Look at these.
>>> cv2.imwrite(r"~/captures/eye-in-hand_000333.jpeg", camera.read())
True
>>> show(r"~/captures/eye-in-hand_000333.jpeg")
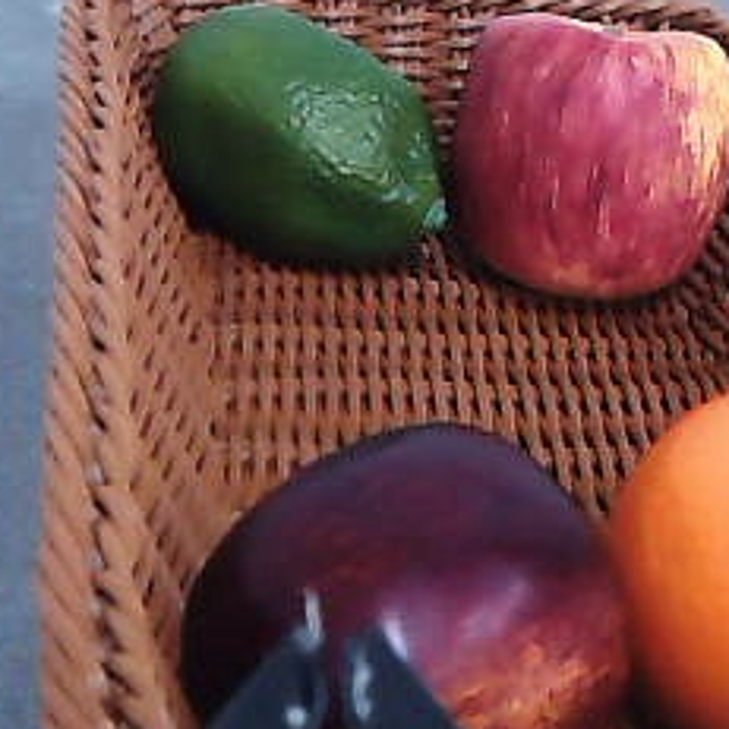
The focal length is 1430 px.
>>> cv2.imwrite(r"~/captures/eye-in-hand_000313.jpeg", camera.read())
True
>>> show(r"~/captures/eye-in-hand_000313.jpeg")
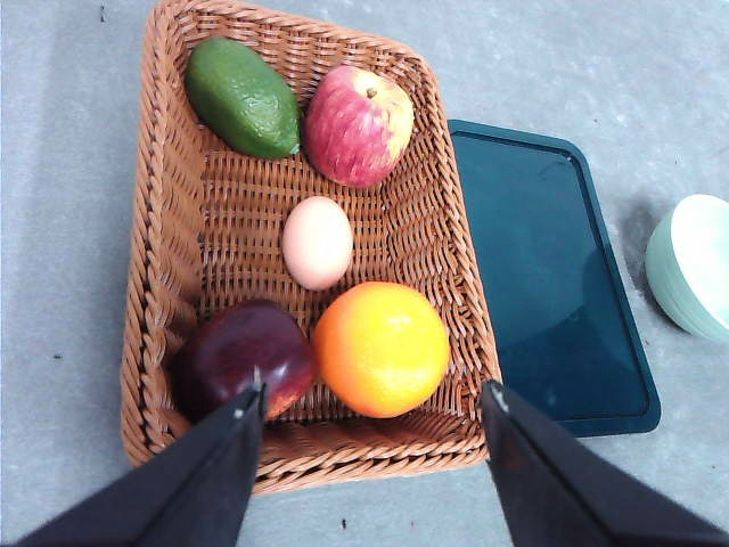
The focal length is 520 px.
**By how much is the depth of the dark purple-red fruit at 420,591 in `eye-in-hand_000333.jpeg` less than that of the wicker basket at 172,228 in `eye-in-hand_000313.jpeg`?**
3.0 inches

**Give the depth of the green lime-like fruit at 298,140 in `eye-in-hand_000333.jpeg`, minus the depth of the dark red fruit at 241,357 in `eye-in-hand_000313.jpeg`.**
4.1 inches

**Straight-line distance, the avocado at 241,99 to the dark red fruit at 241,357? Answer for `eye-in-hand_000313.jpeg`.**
around 6.4 inches

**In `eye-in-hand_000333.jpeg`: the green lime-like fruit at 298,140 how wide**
around 3.2 inches

